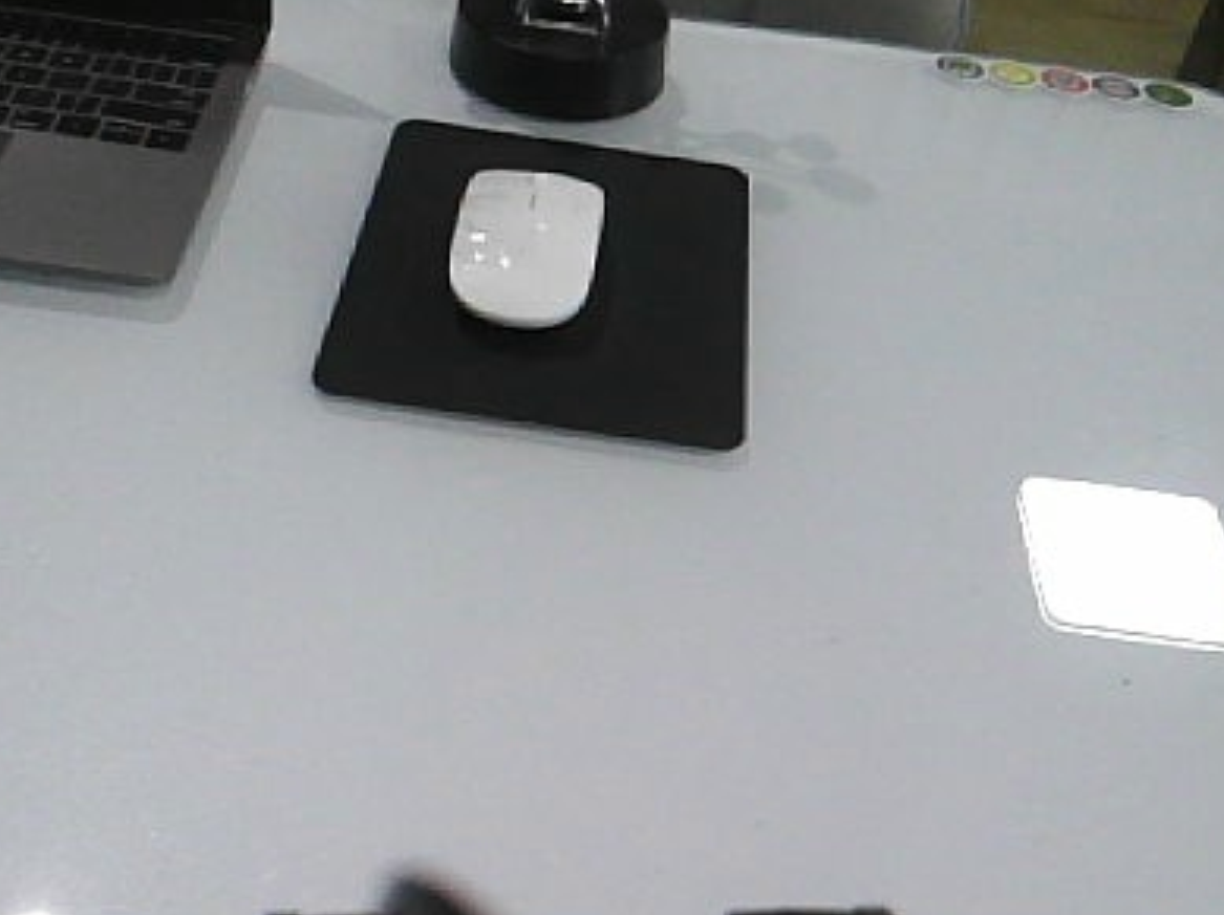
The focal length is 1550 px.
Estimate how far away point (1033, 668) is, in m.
0.514
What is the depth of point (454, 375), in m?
0.586
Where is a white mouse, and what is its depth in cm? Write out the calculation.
Position in the image: (530, 224)
Edge pixels: (455, 238), (595, 259)
Span in the image = √((595 - 455)² + (259 - 238)²) = 142 px
Actual span ≈ 5.6 cm
Distance = focal length × actual span / span in the image = 1550 × 5.6 / 142 = 61.1 cm
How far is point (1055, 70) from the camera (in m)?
0.823
